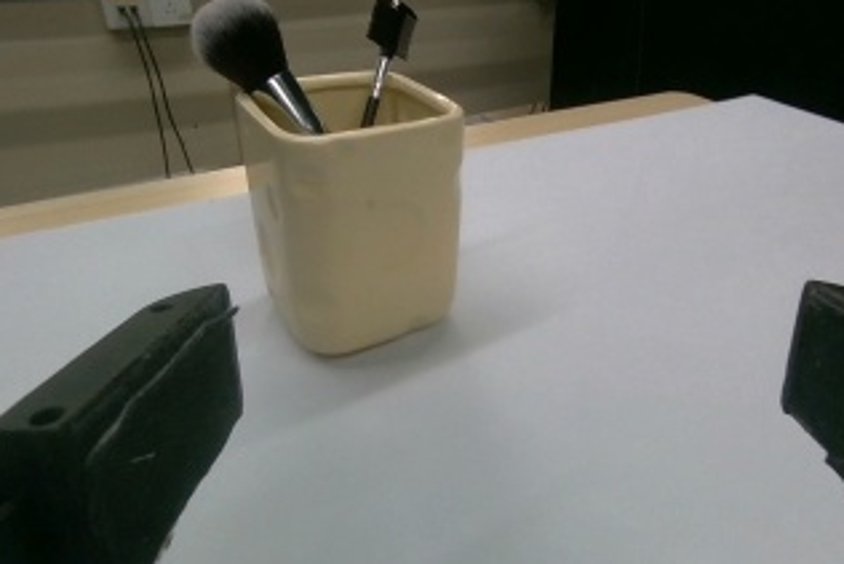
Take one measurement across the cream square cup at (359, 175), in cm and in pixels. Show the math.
Real size ≈ 12.8 cm
Edge pixels: (341, 77), (389, 337)
Apparent size = sqrt((389 - 341)^2 + (337 - 77)^2) = 264 px
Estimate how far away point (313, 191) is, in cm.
21.8
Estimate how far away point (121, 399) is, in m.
0.063
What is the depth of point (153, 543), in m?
0.066
